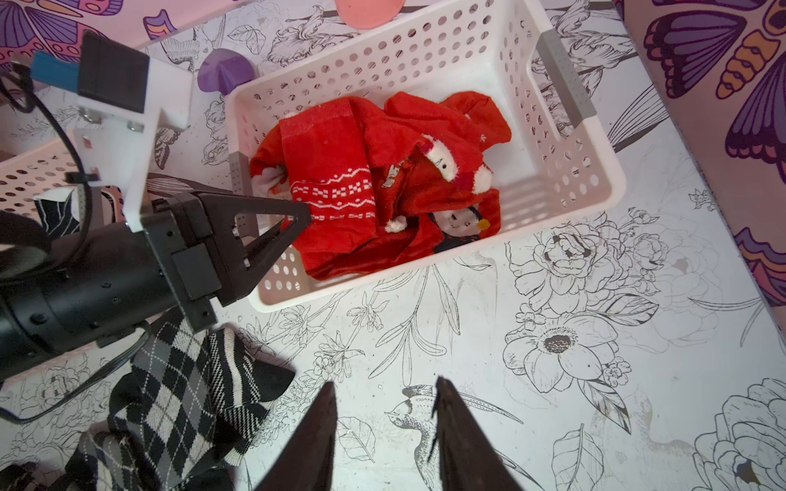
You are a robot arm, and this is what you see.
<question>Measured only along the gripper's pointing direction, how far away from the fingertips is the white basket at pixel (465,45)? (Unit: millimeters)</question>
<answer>284 millimeters</answer>
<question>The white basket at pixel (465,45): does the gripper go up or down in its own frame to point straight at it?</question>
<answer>Up</answer>
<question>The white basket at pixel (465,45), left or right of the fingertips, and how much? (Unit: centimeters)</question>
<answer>Right: 8.1 centimeters</answer>
